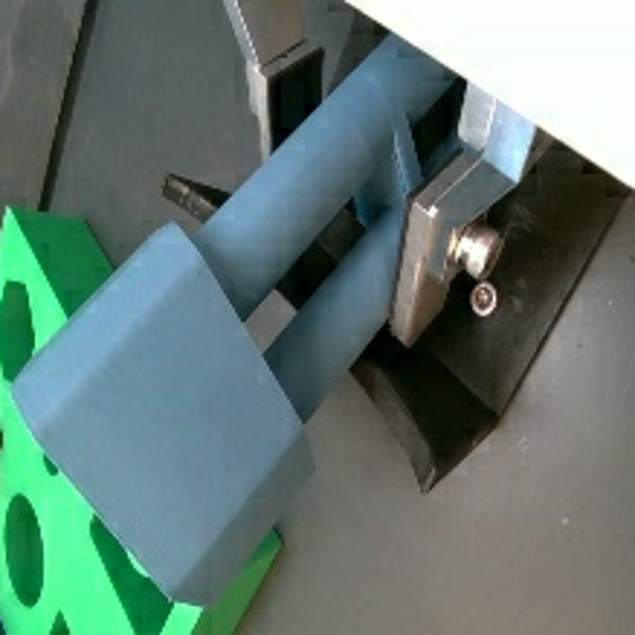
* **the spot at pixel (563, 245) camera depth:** 0.154 m.
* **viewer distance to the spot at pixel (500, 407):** 0.165 m.
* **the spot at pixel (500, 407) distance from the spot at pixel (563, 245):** 0.048 m.
